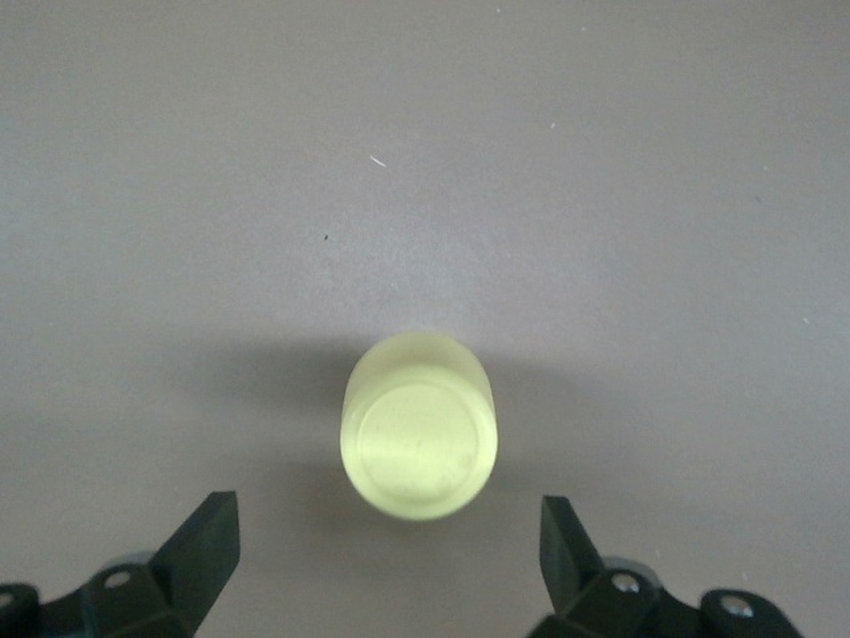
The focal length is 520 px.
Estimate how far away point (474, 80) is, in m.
0.268
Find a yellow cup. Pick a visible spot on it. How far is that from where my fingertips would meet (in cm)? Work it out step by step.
Where the fingertips would meet: at (394, 508), depth ≈ 16.4 cm
Yellow cup: at (417, 437), depth ≈ 18.3 cm
Forward = object depth - fingertip depth = 18.3 - 16.4 = 1.9 cm
Right of the fingertips ≈ 0.7 cm
Down from the fingertips ≈ -1.8 cm
Distance = sqrt(forward^2 + right^2 + down^2) = sqrt(1.9^2 + 0.7^2 + (-1.8)^2) = 2.7 cm
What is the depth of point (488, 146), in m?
0.268
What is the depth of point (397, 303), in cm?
26.7
